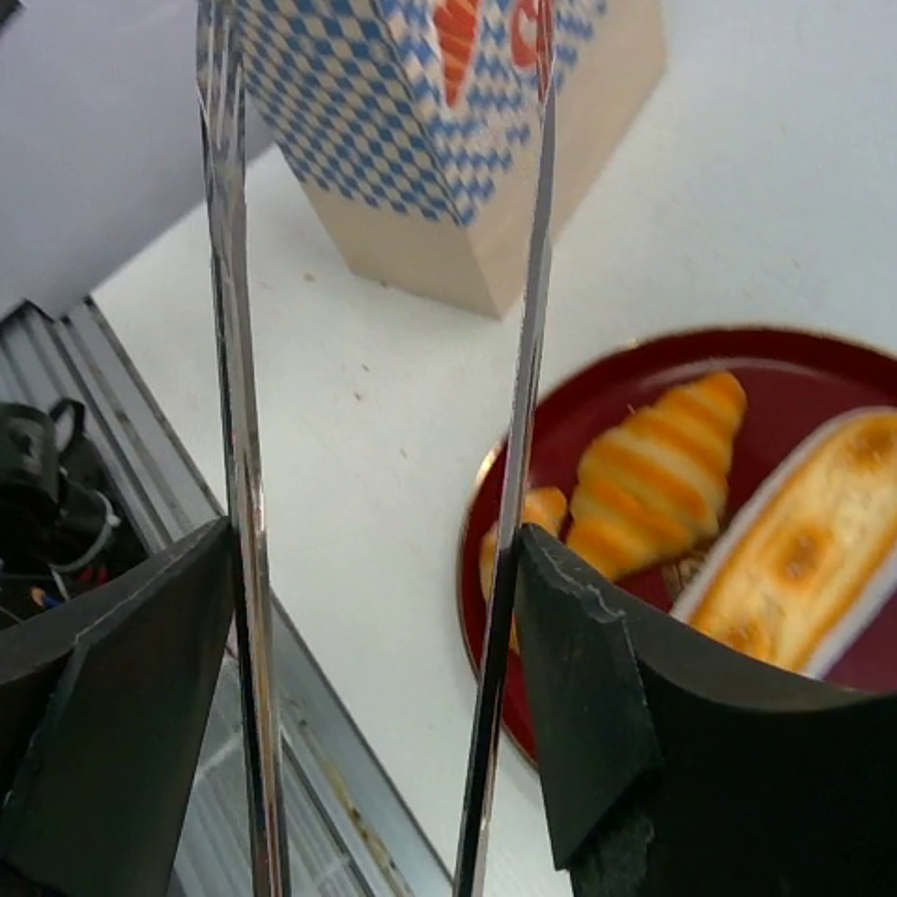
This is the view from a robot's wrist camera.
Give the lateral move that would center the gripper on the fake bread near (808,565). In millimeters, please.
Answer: 202 millimeters to the right
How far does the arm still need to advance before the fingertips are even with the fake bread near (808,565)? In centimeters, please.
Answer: 10 centimeters
